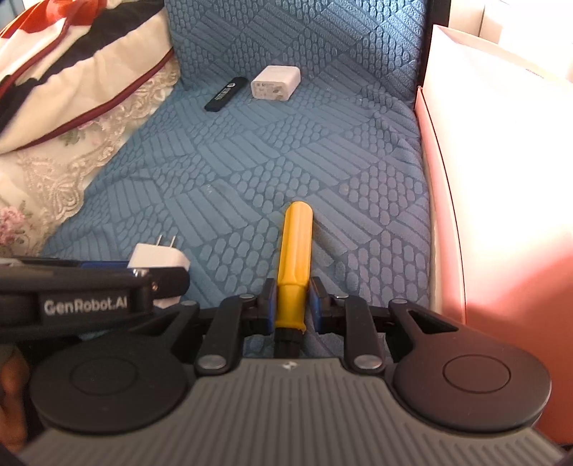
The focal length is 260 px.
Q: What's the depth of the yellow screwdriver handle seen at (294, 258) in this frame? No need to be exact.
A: About 15cm
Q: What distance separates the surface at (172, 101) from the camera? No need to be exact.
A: About 34cm
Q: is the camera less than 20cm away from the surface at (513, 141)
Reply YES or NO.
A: YES
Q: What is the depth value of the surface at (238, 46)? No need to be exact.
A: About 31cm
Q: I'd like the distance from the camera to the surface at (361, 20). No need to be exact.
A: About 24cm
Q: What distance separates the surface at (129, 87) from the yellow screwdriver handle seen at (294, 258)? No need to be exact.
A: About 31cm
